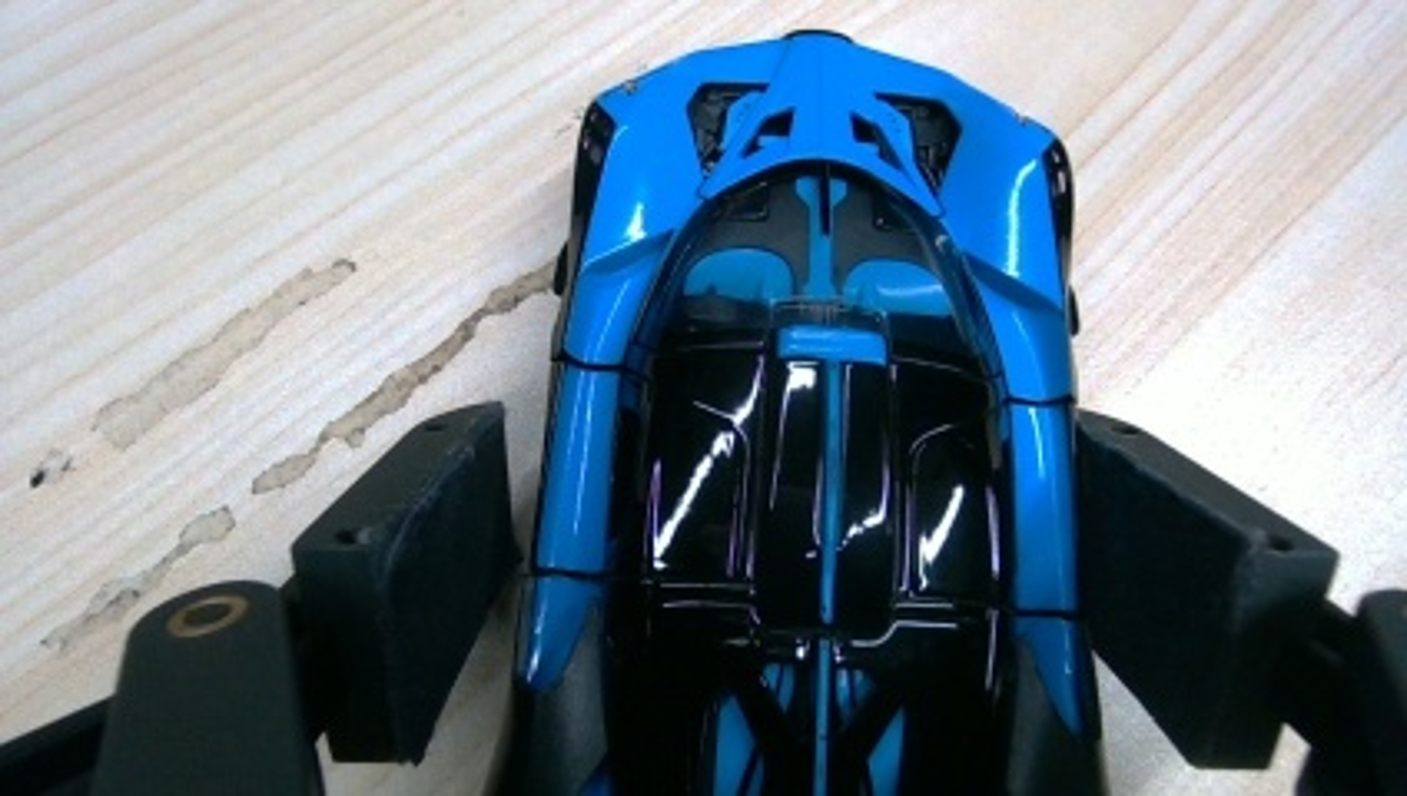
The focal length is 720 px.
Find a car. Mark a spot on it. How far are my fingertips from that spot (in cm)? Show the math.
Where the fingertips would meet: at (765, 446), depth ≈ 11.4 cm
Car: at (804, 552), depth ≈ 6.8 cm
Forward = object depth - fingertip depth = 6.8 - 11.4 = -4.6 cm
Right of the fingertips ≈ 0.0 cm
Down from the fingertips ≈ 0.7 cm
Distance = √(forward² + right² + down²) = √((-4.6)² + 0.0² + 0.7²) = 4.7 cm
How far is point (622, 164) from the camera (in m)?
0.10
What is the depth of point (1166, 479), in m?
0.07
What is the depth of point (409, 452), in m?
0.08
